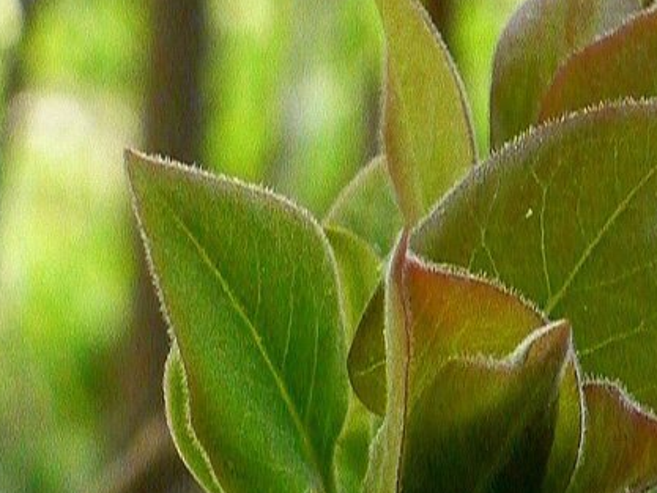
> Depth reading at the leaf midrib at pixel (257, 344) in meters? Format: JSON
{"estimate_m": 0.196}
